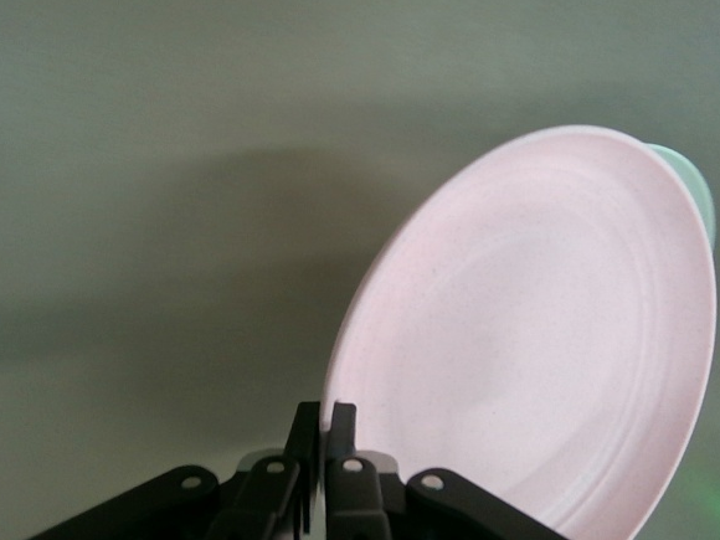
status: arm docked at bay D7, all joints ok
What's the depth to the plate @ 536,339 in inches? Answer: 8.0 in
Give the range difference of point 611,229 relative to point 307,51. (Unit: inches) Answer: -3.1 in
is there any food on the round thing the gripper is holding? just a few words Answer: no, it's empty
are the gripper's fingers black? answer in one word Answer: yes
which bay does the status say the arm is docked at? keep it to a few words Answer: bay D7
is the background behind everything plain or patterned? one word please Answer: plain
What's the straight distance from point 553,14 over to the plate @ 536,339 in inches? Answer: 9.2 in
